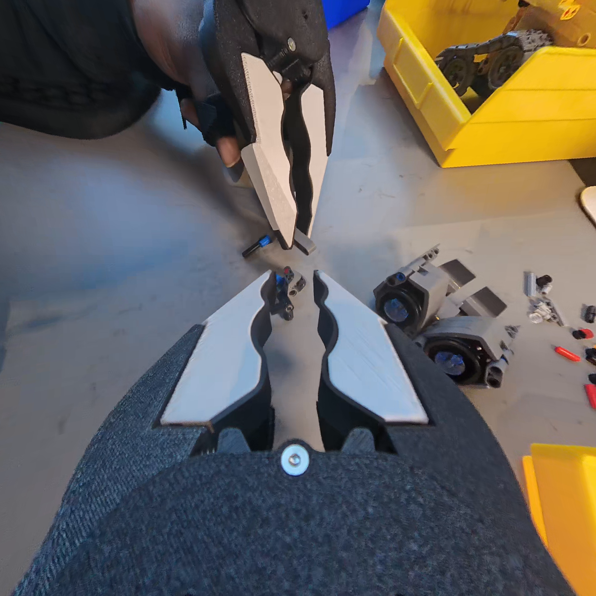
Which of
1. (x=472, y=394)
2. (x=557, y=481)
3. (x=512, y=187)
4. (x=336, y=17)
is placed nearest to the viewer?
(x=557, y=481)

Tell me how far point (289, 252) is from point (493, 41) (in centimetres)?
27.4

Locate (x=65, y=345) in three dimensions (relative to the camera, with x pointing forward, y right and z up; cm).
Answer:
(15.7, -14.6, -3.0)

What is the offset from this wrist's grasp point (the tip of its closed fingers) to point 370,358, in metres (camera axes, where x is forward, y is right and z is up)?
(-0.072, 0.023, -0.034)

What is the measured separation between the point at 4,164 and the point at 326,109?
0.856 feet

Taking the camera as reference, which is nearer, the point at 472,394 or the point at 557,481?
the point at 557,481

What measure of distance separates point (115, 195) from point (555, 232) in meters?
0.402

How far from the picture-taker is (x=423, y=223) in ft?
0.752

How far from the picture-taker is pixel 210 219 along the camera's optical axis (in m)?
0.206

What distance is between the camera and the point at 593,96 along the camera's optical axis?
0.207 meters

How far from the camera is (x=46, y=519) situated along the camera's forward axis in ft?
0.411

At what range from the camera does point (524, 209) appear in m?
0.251

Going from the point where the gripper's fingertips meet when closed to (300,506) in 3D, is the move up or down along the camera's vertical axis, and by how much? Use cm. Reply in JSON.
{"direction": "down", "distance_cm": 5.2}

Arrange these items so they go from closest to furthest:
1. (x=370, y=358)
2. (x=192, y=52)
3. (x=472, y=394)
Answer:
(x=370, y=358) < (x=192, y=52) < (x=472, y=394)

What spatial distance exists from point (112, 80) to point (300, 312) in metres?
0.268

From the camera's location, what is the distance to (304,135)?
164 millimetres

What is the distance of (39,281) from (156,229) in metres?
0.082

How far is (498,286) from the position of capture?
21.1cm

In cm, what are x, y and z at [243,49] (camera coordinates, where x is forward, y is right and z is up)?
(12.6, -2.7, 12.5)

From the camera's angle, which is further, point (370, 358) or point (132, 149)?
point (132, 149)

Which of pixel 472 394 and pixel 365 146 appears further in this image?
pixel 365 146

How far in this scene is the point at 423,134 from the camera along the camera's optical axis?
10.82 inches

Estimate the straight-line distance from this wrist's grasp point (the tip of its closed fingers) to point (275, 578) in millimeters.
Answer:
128

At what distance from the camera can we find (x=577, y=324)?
205mm

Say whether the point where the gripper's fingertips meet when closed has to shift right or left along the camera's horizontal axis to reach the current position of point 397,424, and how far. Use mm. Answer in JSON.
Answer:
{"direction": "right", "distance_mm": 25}

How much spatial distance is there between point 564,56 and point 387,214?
0.471 feet

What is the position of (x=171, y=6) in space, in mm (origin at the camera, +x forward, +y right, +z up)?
(143, -72, 166)
